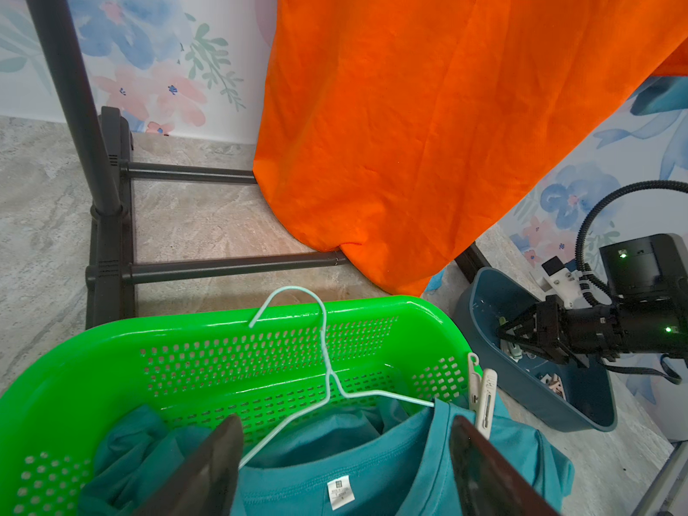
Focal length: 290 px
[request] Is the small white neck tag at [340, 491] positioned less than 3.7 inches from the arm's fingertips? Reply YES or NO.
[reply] NO
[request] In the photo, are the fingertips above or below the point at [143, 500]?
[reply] above
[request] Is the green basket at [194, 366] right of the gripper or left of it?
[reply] left
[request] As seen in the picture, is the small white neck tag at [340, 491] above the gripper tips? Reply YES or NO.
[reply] NO
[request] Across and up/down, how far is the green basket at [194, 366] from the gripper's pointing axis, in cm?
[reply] left by 13.0 centimeters, then down by 9.7 centimeters
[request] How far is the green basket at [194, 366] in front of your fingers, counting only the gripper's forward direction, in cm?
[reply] 12.0 centimeters
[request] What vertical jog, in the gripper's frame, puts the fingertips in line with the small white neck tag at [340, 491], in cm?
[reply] down by 17.0 centimeters
